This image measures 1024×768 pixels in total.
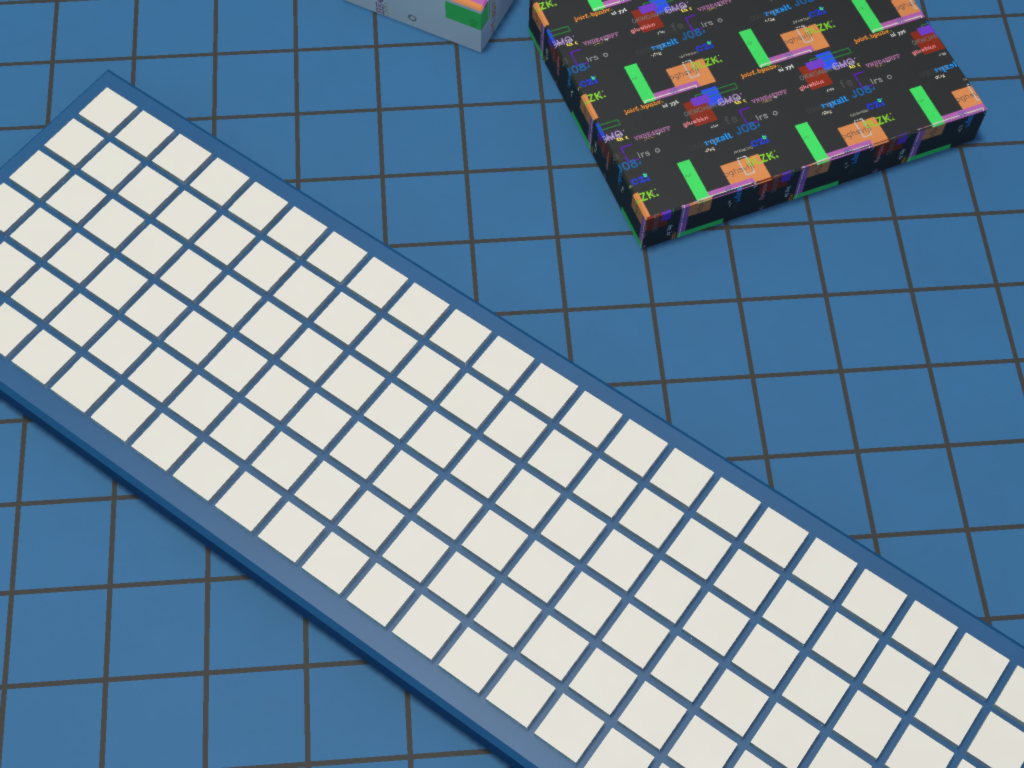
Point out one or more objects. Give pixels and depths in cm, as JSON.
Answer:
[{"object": "keyboard", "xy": [456, 480], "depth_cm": 54.9}]

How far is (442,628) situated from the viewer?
520 millimetres

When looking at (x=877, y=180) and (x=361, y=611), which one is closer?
(x=361, y=611)

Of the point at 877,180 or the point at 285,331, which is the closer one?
the point at 285,331

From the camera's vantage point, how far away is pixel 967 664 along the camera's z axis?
0.518 m

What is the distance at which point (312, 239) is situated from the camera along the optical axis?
0.592 meters

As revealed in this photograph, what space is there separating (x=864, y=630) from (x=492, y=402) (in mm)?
148

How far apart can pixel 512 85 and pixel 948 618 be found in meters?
0.275

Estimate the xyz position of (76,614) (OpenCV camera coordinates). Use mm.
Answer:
(-147, 78, 538)

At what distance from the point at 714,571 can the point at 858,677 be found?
0.189ft

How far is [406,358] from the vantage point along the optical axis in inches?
22.52

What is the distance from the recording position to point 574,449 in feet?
1.812

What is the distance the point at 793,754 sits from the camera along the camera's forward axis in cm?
50.2

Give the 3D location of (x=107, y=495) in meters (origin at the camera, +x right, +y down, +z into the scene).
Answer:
(-0.142, 0.039, 0.560)

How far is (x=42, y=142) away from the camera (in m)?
0.615

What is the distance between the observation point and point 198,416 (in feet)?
1.824

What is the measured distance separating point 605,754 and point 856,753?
80mm
